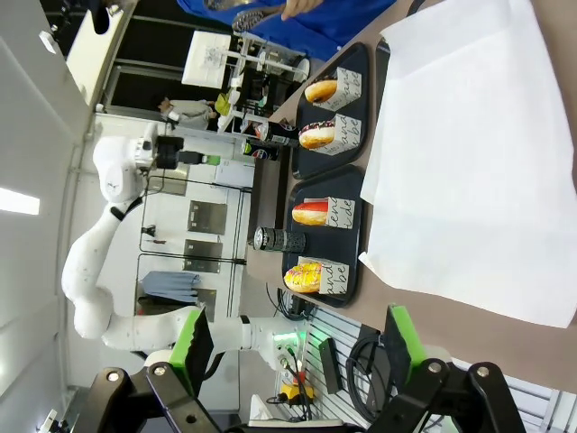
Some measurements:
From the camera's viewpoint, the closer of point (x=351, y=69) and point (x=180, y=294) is point (x=351, y=69).
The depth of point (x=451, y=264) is 0.34 metres.
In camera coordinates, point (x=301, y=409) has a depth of 0.89 metres.
